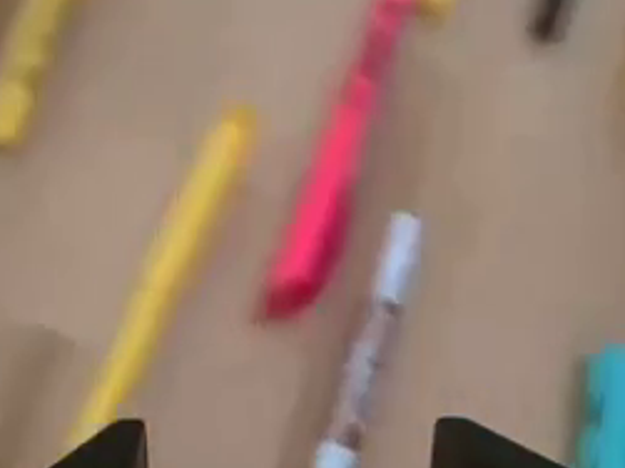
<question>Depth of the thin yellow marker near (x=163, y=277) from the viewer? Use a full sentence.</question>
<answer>The estimated depth of the thin yellow marker near (x=163, y=277) from the camera is 23.0 cm.</answer>
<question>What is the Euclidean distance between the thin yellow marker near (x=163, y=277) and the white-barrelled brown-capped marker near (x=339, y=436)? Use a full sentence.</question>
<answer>The 3D distance between the thin yellow marker near (x=163, y=277) and the white-barrelled brown-capped marker near (x=339, y=436) comes to 7.2 cm.</answer>
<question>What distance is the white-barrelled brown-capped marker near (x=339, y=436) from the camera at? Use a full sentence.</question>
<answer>In camera coordinates, the white-barrelled brown-capped marker near (x=339, y=436) has a depth of 24.1 cm.</answer>
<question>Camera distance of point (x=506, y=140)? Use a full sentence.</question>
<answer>From the lens, point (x=506, y=140) is about 30.2 cm away.</answer>
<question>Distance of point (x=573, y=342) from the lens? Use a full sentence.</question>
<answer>Relative to the camera, point (x=573, y=342) sits at a depth of 28.6 cm.</answer>
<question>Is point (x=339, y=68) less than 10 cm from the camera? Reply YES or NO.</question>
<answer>NO.</answer>
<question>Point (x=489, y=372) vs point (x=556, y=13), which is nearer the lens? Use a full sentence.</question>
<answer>Point (x=489, y=372) and point (x=556, y=13) differ in depth, and the closer of them is point (x=489, y=372).</answer>
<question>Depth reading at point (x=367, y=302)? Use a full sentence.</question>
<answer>Looking through the camera, point (x=367, y=302) is about 26.1 cm away.</answer>
